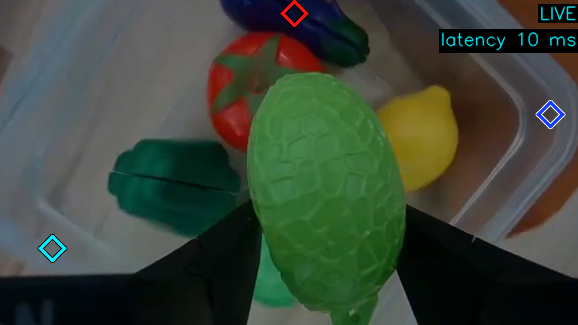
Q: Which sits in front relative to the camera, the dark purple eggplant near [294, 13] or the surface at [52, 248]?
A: the dark purple eggplant near [294, 13]
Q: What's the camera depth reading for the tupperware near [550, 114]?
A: 112 millimetres
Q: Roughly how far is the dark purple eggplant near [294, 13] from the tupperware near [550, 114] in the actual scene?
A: 108 millimetres
